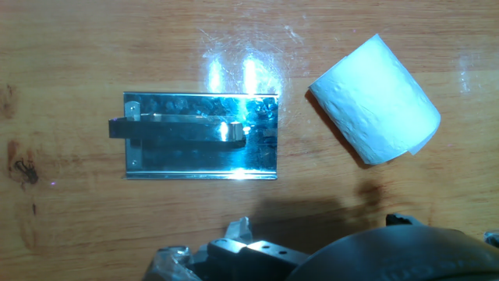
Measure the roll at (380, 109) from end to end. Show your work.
Physical size ~ 11.7 cm
Opposite edges: (341, 59), (415, 153)
Apparent size = sqrt((415 - 341)**2 + (153 - 59)**2) = 120 px
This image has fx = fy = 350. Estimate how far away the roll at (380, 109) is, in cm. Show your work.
Distance = focal length * physical size / apparent size = 350 * 11.7 / 120 = 34.1 cm
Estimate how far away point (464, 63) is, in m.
0.422
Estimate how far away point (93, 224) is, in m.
0.429
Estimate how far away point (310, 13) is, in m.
0.422
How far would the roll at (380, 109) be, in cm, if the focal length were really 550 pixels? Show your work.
Distance = focal length * physical size / apparent size = 550 * 11.7 / 120 = 53.6 cm
